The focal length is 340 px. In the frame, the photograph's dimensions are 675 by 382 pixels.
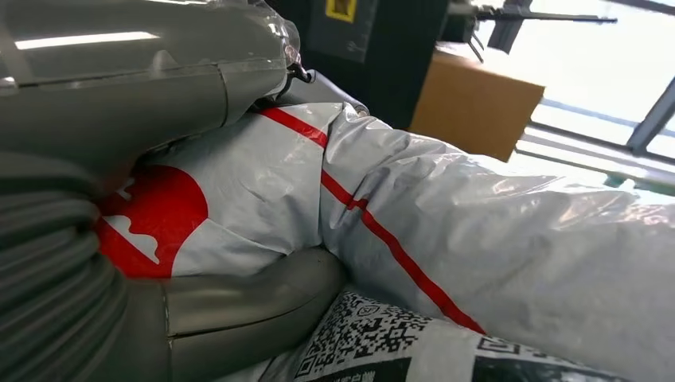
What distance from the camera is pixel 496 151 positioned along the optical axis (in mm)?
455

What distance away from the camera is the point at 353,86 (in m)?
0.309
